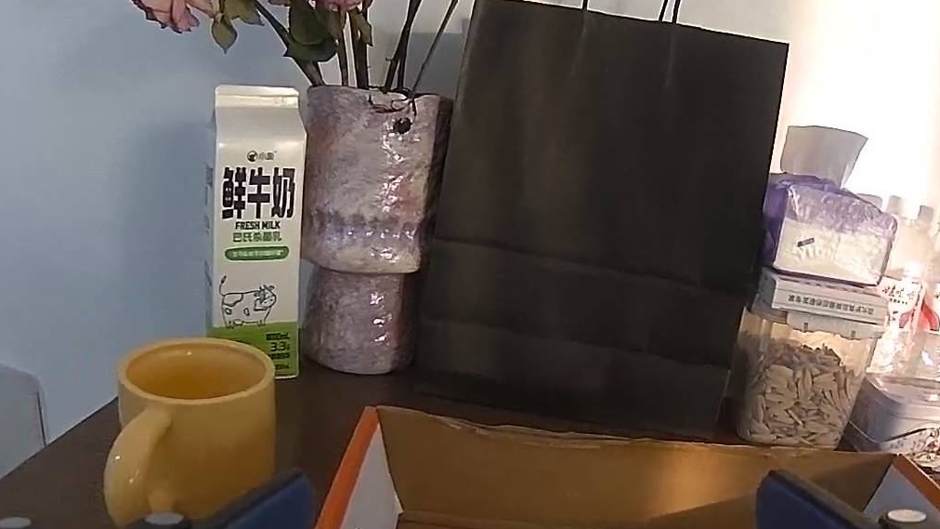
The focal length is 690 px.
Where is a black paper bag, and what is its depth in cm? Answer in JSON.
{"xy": [595, 224], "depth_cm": 54.1}
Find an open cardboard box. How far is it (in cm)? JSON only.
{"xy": [633, 471], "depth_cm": 38.5}
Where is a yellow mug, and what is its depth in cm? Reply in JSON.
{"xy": [198, 423], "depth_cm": 32.6}
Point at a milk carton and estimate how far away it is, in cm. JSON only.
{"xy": [256, 230], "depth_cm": 50.2}
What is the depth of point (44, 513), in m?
0.309
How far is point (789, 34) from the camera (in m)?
0.587
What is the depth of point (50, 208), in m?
0.695
